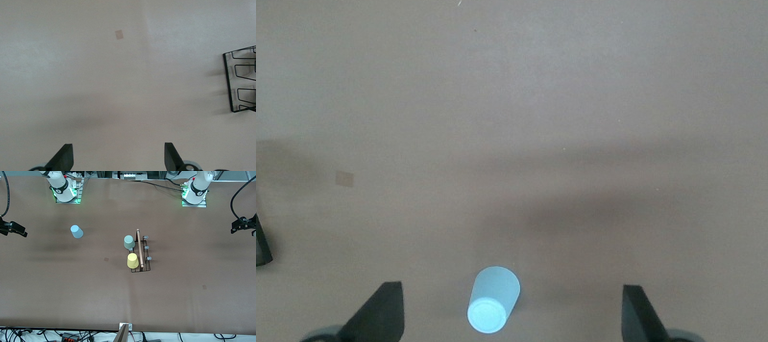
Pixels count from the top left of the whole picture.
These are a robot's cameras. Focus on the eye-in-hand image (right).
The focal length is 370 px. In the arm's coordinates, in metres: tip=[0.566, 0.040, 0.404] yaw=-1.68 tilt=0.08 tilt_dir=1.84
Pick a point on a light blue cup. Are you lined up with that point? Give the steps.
Light blue cup: pixel (492, 300)
Where the gripper would land: (550, 157)
Gap right in the image ≈ -0.080 m
Gap up in the image ≈ -0.195 m
Image right, in the arm's axes = (cos(yaw), sin(yaw)) = (cos(-1.68), sin(-1.68)) = (-0.109, -0.994)
Image up, in the arm's axes = (-sin(yaw), cos(yaw)) = (0.994, -0.109)
Move = gap right * image right + gap up * image up = -0.080 * (-0.109, -0.994) + (-0.195) * (0.994, -0.109) = (-0.185, 0.101) m
Target = tip + move = (0.566, 0.040) + (-0.185, 0.101) = (0.381, 0.141) m
Distance to move = sqrt((-0.185)^2 + 0.101^2) = 0.211 m
Lined up (within 0.02 m)? 0.211 >= 0.02, so no
